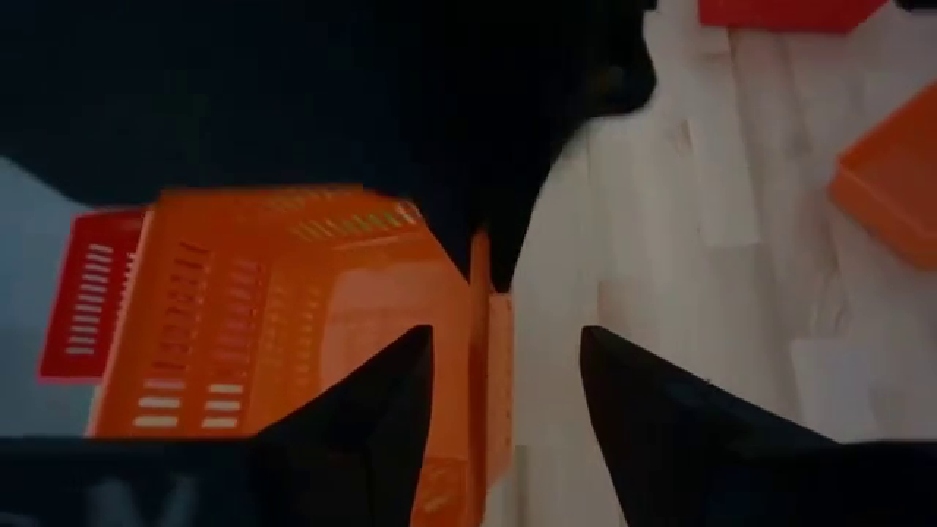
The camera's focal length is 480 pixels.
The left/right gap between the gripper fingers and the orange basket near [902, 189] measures 331 mm to the right.
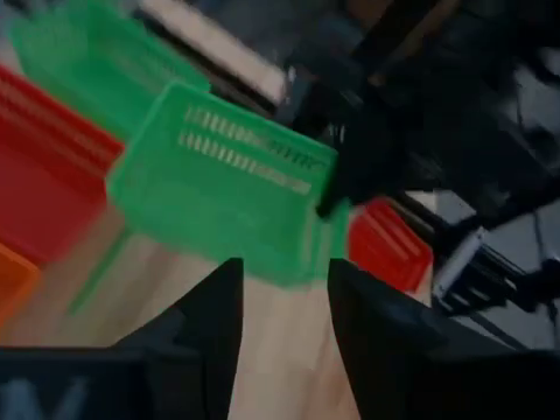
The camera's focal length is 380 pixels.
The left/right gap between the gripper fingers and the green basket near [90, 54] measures 192 mm to the left.
